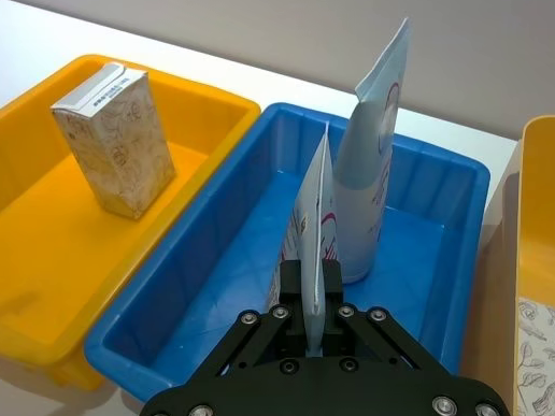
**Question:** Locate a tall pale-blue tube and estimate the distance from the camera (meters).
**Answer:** x=372, y=170, 0.22 metres

